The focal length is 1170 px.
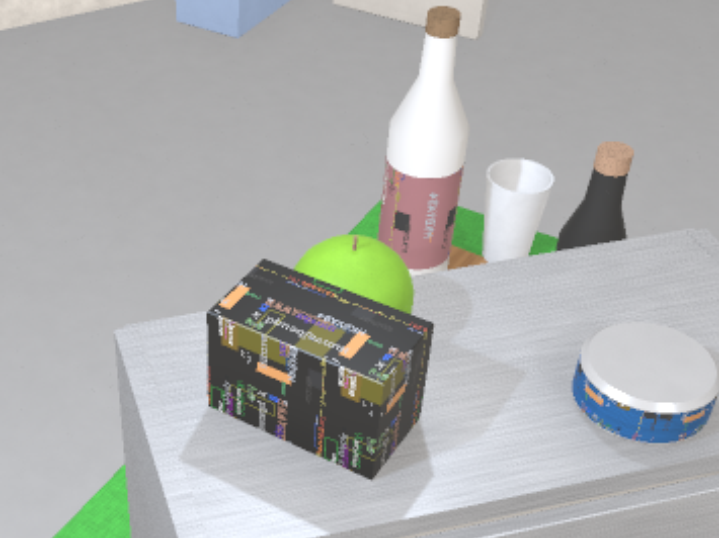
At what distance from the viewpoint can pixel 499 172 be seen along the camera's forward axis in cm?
129.3

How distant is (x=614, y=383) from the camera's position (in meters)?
0.748

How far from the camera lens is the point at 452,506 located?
27.60 inches

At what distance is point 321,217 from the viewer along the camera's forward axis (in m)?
2.962

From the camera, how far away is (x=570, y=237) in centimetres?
110.4

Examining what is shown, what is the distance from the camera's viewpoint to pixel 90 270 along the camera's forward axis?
2.728 m
